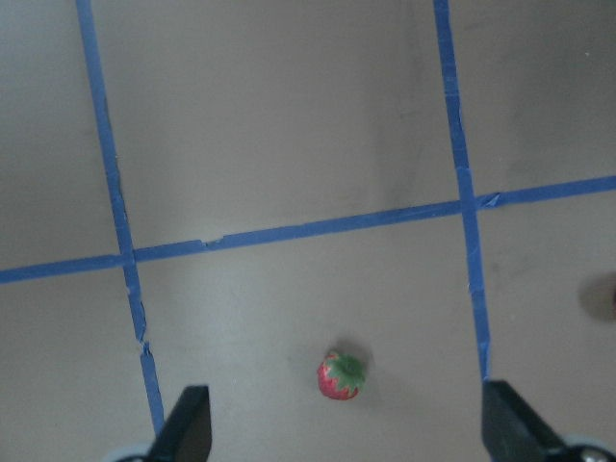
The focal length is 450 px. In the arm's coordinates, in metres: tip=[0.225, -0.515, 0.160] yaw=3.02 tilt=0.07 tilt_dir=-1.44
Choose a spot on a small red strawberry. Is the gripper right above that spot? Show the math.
Small red strawberry: at (341, 371)
Going straight down, the gripper lands at: (333, 304)
Error right in the picture ≈ 0.004 m
Error up in the picture ≈ -0.043 m
Picture right, in the arm's axes = (cos(yaw), sin(yaw)) = (cos(3.02), sin(3.02)) = (-0.993, 0.121)
Picture up, in the arm's axes = (-sin(yaw), cos(yaw)) = (-0.121, -0.993)
Move = error right * picture right + error up * picture up = 0.004 * (-0.993, 0.121) + (-0.043) * (-0.121, -0.993) = (0.001, 0.043) m
New position = tip + move = (0.225, -0.515) + (0.001, 0.043) = (0.226, -0.472) m
Length of the move = sqrt(0.001^2 + 0.043^2) = 0.043 m
Lined up (within 0.02 m)? 0.043 >= 0.02, so no
